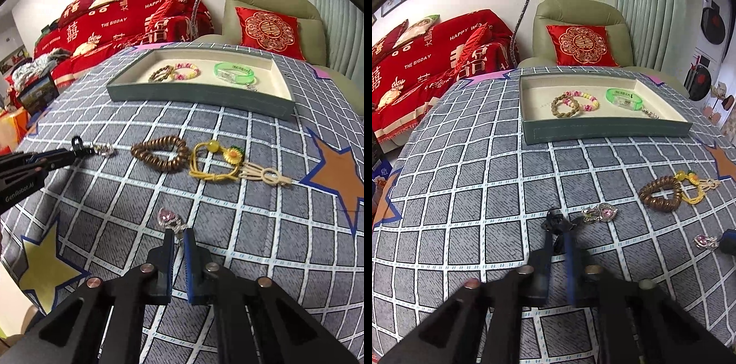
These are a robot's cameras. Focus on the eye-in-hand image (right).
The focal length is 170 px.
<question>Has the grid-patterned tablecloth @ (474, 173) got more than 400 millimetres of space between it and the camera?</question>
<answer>no</answer>
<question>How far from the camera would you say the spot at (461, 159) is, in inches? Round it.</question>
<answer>8 inches</answer>
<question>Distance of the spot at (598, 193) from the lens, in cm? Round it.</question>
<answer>17 centimetres</answer>
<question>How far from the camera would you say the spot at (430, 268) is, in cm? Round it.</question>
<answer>12 centimetres</answer>
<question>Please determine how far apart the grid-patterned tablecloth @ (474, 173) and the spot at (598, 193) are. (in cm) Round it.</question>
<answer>14 centimetres</answer>
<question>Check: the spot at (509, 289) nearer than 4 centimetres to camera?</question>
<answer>no</answer>
